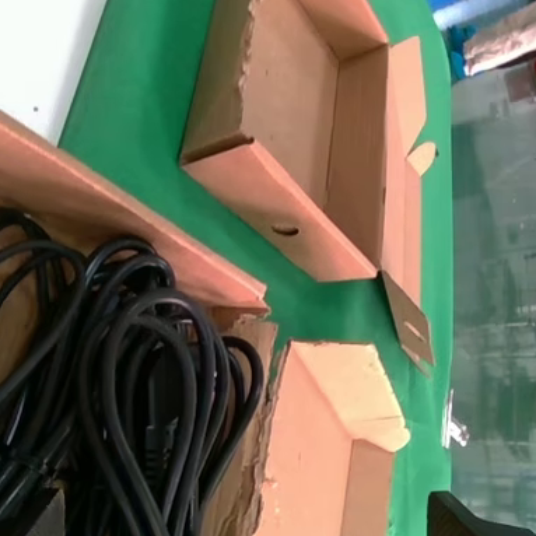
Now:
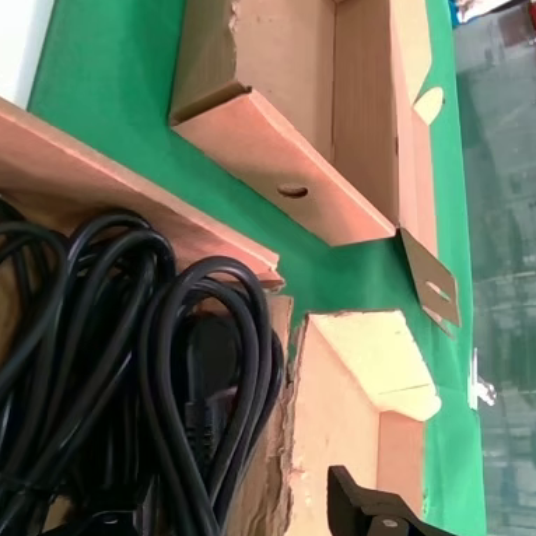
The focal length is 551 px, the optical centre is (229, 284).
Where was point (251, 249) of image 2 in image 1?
[241, 279]
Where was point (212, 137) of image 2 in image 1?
[216, 178]
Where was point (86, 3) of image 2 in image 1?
[116, 55]
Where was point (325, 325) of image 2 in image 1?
[305, 352]
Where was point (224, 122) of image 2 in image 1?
[228, 166]
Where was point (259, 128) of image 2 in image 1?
[258, 173]
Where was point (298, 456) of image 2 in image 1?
[271, 468]
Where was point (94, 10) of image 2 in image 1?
[123, 61]
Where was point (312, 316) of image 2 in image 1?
[294, 343]
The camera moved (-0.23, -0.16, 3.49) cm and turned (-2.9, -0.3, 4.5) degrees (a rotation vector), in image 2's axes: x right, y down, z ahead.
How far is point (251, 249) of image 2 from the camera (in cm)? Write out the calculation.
Same point in image 1: (241, 279)
Lens distortion: small
With the camera's turn undone = (241, 279) rotated by (2.9, 0.3, -4.5) degrees = (242, 250)
Shift in x = 242 - 251 = -9 px, too small to triangulate
Estimated depth ~ 23.9 cm
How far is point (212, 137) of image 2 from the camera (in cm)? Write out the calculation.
Same point in image 1: (216, 178)
Lens distortion: small
With the camera's turn undone = (216, 178) rotated by (2.9, 0.3, -4.5) degrees = (209, 150)
Shift in y = 150 - 137 = 13 px
Pixels from centre = 150 - 284 = -134 px
Depth = (focal length * move down - pixels from centre * move ahead) / shift = (551 * (-0.16) - (-134) * 3.49) / 13 = (-88.16 - (-467.66)) / 13 = 379.5 / 13 = 29.2 cm
